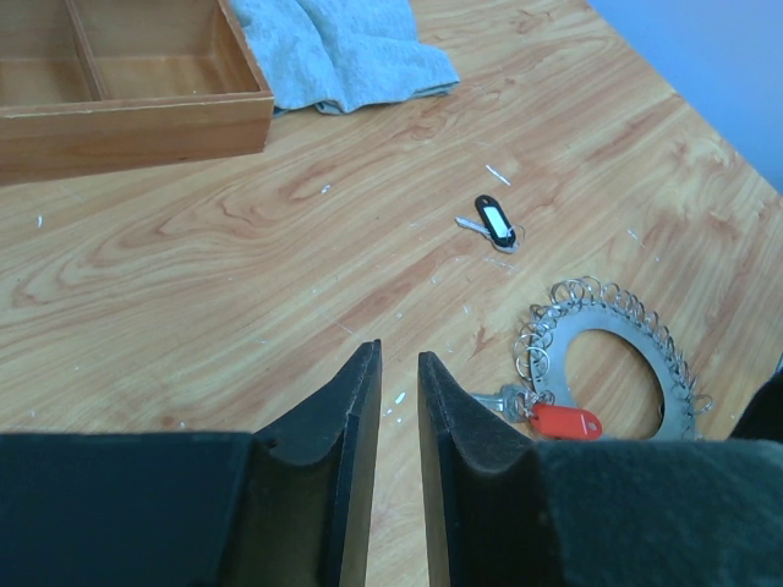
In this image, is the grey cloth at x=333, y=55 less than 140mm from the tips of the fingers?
No.

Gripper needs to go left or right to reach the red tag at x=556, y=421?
Right.

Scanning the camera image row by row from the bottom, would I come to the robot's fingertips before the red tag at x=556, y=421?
No.

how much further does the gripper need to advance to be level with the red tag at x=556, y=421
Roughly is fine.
55mm.

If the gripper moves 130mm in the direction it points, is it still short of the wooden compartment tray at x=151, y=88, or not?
Yes.

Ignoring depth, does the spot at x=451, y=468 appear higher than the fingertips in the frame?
No.

